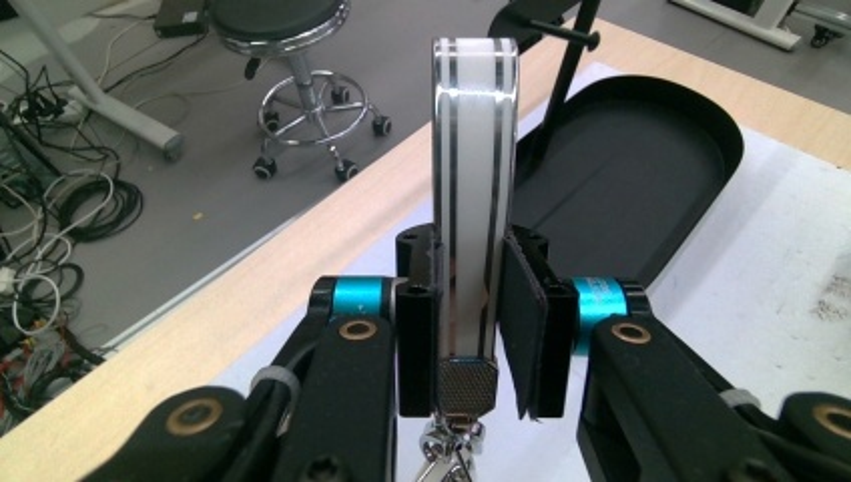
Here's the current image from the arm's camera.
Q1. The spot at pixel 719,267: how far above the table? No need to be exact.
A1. It's 0.00 m up.

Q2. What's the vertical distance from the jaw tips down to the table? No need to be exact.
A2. The tips are 0.21 m up.

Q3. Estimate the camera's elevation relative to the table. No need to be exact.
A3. The camera is at 0.30 m.

